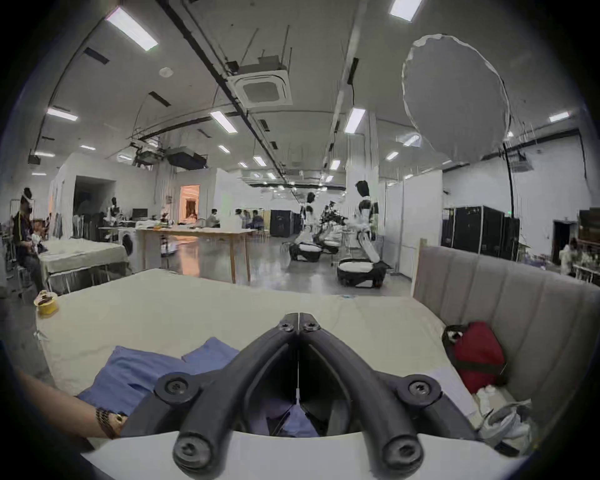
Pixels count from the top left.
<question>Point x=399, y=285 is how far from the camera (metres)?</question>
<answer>About 2.428m</answer>
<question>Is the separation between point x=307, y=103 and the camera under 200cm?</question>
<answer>No</answer>
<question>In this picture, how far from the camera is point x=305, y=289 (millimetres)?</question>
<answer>About 2319mm</answer>
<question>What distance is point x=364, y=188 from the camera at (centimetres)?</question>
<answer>About 240.3cm</answer>
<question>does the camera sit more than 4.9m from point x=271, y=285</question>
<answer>No</answer>
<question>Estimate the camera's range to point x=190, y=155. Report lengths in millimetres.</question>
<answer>About 5387mm</answer>
